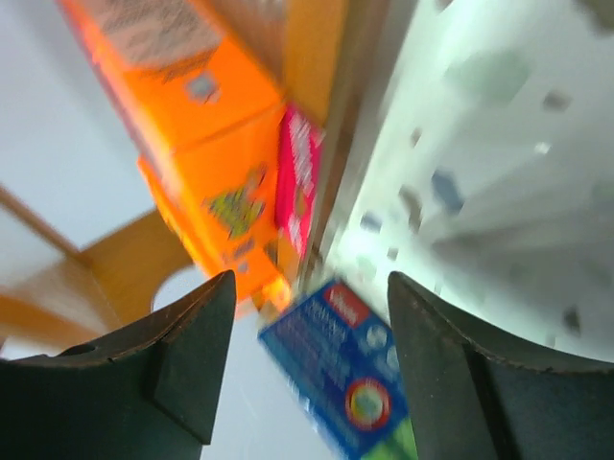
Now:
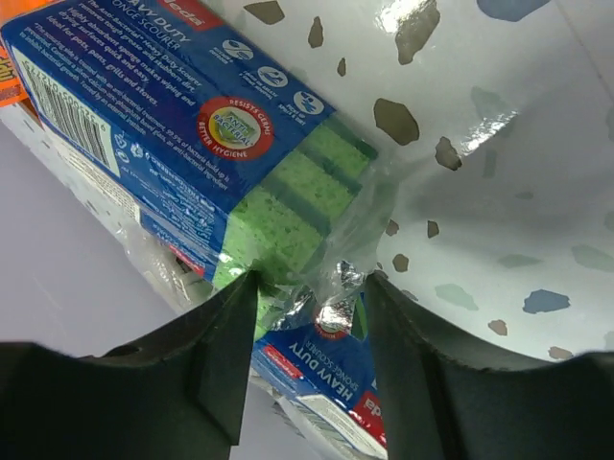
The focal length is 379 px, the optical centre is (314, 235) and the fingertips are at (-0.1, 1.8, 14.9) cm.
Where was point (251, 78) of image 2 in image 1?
[384, 362]
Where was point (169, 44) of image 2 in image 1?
[334, 344]
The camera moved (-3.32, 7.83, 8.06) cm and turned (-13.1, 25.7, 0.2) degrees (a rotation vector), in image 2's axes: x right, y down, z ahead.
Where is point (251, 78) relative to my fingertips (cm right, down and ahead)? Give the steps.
Match in image 1: (384, 362)
Lens distortion: small
With the camera's turn undone = (384, 362) rotated by (13.1, -25.7, -0.2) degrees = (211, 271)
Shift in y = 271 - 78 = 193 px
Pixels from centre = 271 - 235 = 36 px
Depth = (focal length * move down - pixels from centre * move ahead) / shift = (379 * 7.83 - 36 * 8.06) / 193 = (2967.57 - 290.16) / 193 = 2677.41 / 193 = 13.9 cm
Right of the camera = (x - centre x) * depth / focal length = (251 - 314) * 13.9 / 379 = -2.3 cm
Down from the camera = (y - centre y) * depth / focal length = (78 - 235) * 13.9 / 379 = -5.8 cm
From the fingertips = (right, down, depth) - fingertips = (-2.3, -5.8, 13.9) - (-0.1, 1.8, 14.9) = (-2.2, -7.6, -1.0) cm
Would the fingertips close on that exact spot? no
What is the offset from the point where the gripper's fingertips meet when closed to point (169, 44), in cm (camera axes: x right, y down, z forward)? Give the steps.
Match in image 1: (334, 344)
Lens distortion: small
With the camera's turn undone = (334, 344) rotated by (13.1, -25.7, -0.2) degrees = (158, 258)
Shift in y = 258 - 44 = 214 px
Pixels from centre = 258 - 235 = 23 px
Depth = (focal length * move down - pixels from centre * move ahead) / shift = (379 * 7.83 - 23 * 8.06) / 214 = (2967.57 - 185.38) / 214 = 2782.19 / 214 = 13.0 cm
Right of the camera ≈ -5.1 cm
Down from the camera ≈ -6.7 cm
From the fingertips = (right, down, depth) - fingertips = (-5.1, -6.7, 13.0) - (-0.1, 1.8, 14.9) = (-5.0, -8.5, -1.9) cm
Would the fingertips close on that exact spot? no
